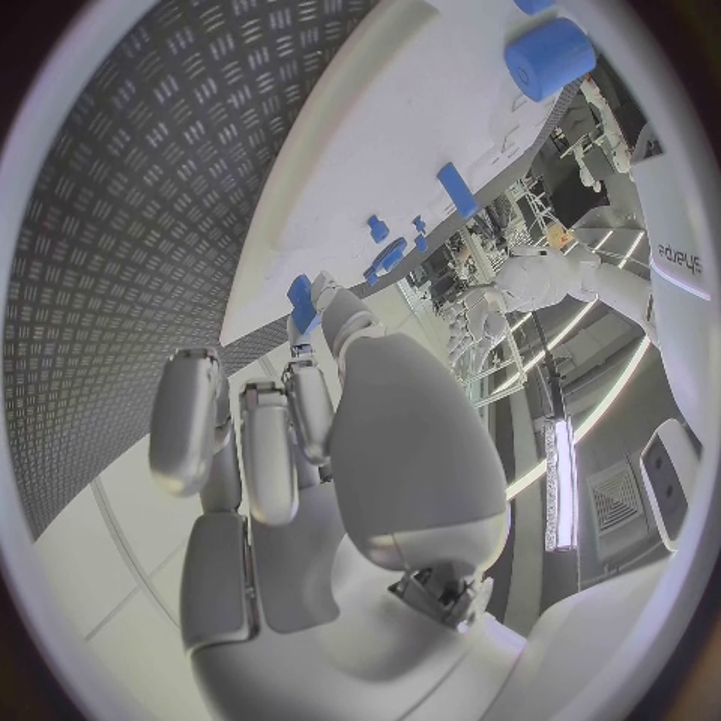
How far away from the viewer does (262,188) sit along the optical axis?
3.00 inches

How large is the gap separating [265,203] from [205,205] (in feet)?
0.093

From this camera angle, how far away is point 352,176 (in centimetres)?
8.3

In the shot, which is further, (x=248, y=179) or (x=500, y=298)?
(x=500, y=298)

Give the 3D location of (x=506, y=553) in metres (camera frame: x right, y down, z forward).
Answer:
(1.674, 1.684, 1.439)

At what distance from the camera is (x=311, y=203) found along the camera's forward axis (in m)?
0.084

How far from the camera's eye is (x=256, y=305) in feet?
0.528

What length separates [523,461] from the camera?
1996 mm

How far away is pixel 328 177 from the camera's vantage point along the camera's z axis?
0.246ft

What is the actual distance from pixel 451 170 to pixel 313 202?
12.0 cm

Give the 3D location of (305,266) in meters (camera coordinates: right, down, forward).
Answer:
(-0.040, -0.064, 0.163)

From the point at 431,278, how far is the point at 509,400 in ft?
7.962

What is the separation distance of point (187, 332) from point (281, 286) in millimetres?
83

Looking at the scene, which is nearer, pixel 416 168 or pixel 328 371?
pixel 416 168

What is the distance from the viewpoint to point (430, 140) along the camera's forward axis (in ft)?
0.278

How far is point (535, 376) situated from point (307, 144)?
4.155m

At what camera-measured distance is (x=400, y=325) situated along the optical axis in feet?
4.572

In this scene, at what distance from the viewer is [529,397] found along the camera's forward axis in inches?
100.43

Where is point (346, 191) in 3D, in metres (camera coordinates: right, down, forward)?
(-0.004, -0.071, 0.092)

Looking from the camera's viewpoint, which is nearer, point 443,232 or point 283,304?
point 283,304

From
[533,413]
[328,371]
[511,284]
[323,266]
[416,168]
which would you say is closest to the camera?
[416,168]

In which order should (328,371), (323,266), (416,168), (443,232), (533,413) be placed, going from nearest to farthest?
(416,168)
(323,266)
(443,232)
(328,371)
(533,413)

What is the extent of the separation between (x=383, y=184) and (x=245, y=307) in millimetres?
124
